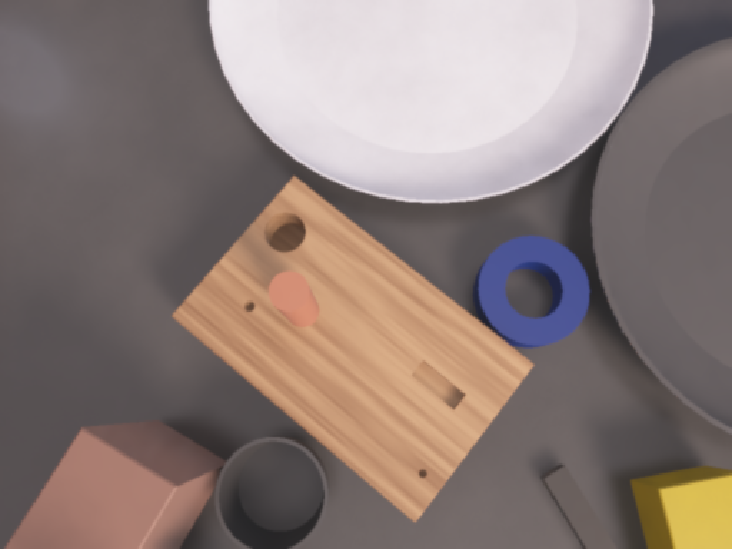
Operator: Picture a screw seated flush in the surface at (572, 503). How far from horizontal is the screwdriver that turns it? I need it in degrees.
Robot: 90°
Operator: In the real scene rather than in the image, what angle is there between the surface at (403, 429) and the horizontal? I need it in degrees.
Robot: 0°
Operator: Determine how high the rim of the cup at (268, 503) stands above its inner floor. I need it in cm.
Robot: 3.6 centimeters
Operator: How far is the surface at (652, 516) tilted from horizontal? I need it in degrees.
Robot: 90°
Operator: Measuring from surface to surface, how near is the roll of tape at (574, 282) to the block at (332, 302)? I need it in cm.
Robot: 0.5 centimeters
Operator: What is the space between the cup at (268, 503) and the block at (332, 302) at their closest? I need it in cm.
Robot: 0.6 centimeters
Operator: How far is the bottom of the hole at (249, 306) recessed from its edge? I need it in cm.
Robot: 0.7 centimeters
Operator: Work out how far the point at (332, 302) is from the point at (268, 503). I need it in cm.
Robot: 11.4 centimeters
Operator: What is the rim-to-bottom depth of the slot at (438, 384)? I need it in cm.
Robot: 0.6 centimeters
